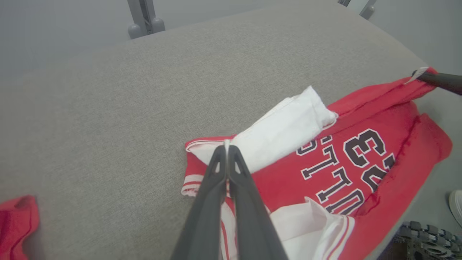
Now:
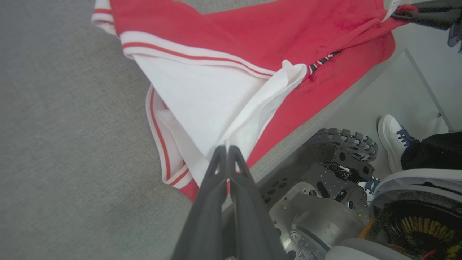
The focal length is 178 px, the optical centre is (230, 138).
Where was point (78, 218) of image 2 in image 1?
out of view
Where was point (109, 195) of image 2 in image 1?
out of view
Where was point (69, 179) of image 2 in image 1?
out of view
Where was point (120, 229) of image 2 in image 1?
out of view
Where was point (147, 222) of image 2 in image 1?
out of view
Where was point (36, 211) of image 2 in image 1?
out of view
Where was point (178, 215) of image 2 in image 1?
out of view
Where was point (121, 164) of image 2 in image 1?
out of view
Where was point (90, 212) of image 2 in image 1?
out of view
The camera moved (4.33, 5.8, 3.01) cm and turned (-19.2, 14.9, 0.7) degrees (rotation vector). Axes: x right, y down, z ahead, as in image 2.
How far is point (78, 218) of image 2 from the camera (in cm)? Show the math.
Match in image 1: out of view, so can't triangulate
Estimated depth ≈ 14.2 cm
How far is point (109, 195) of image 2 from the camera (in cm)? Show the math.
Match in image 1: out of view, so can't triangulate
Estimated depth ≈ 15.2 cm
